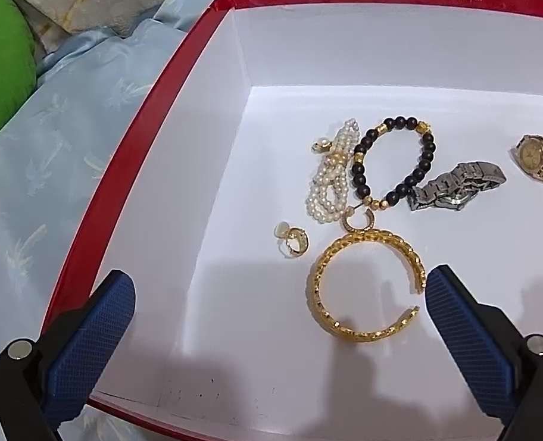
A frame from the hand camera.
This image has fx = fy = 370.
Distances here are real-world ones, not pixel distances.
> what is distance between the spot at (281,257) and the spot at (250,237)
Estimated: 0.023m.
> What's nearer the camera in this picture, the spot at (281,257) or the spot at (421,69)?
The spot at (281,257) is nearer the lens.
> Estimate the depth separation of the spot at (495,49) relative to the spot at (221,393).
Approximately 0.050m.
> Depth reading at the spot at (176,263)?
Somewhere near 0.181m.
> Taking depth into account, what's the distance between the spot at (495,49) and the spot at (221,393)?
Estimated: 0.286m.
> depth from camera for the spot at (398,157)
About 0.226m.
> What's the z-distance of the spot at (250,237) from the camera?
The spot at (250,237) sits about 0.213m away.
